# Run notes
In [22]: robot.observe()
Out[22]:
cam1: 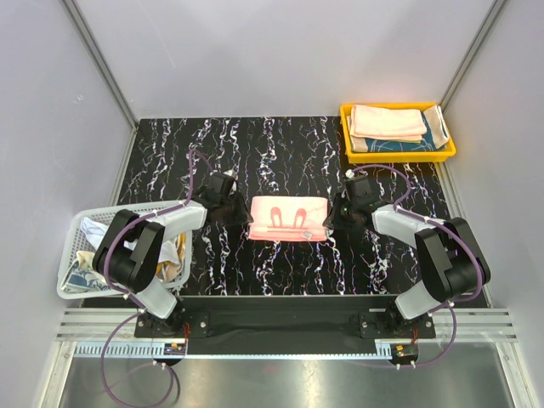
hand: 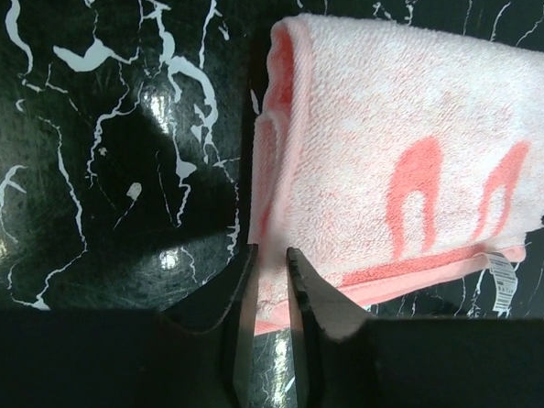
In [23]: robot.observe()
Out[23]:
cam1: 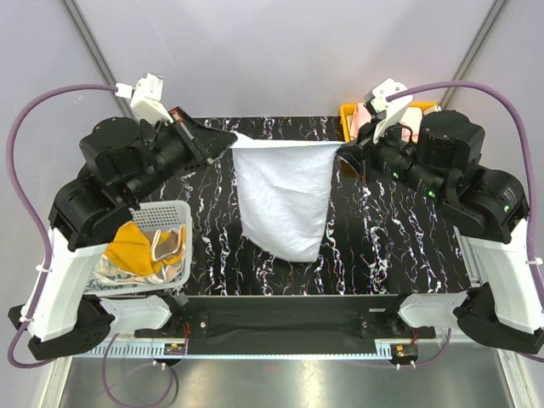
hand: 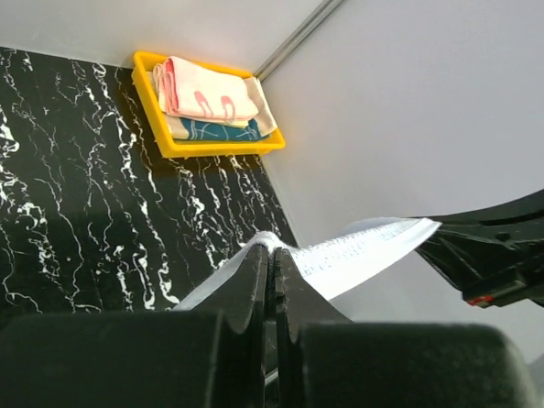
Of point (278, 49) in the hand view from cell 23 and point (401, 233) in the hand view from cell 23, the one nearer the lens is point (401, 233) in the hand view from cell 23.
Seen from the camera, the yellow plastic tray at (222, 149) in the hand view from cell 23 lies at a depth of 33.7 in.
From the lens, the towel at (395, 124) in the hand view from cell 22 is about 6.1 in away.
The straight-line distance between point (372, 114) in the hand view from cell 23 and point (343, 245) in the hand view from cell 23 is 28.0 in.
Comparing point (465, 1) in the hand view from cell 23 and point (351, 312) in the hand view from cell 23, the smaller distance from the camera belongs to point (465, 1) in the hand view from cell 23.
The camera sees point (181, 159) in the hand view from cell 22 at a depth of 5.6 in.
